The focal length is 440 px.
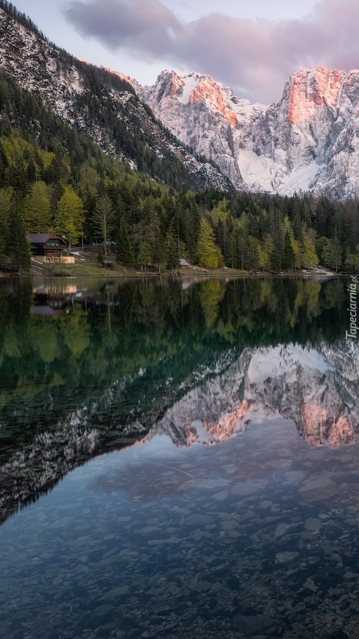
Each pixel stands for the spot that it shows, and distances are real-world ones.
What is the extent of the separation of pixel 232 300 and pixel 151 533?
4549 centimetres

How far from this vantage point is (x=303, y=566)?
656 centimetres

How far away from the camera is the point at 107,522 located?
26.0 ft

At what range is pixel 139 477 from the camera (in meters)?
9.76

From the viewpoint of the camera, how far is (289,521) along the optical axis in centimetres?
775

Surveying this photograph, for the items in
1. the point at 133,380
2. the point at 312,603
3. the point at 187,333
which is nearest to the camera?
the point at 312,603

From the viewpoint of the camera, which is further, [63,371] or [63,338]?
[63,338]

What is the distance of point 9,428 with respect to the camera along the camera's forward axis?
12.7 m

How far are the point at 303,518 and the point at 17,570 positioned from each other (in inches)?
188

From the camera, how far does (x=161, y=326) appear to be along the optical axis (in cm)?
3186

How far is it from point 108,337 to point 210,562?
21.8m

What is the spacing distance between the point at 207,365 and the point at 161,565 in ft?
46.4

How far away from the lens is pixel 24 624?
5648mm

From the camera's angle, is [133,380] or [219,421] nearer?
[219,421]

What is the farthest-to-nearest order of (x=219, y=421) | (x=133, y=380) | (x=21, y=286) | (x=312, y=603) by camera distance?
(x=21, y=286), (x=133, y=380), (x=219, y=421), (x=312, y=603)

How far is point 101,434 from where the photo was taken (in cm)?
1234

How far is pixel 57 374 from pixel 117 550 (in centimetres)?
1325

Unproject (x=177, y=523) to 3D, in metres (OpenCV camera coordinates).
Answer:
(-0.04, 3.61, 7.83)

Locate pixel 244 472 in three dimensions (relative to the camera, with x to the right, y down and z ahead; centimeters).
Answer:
(145, 339, 983)

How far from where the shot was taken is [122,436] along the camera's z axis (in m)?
12.2

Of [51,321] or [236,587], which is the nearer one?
[236,587]

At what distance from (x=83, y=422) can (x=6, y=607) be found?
7439mm

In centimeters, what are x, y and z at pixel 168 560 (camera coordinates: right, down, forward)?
(-16, 371, 682)
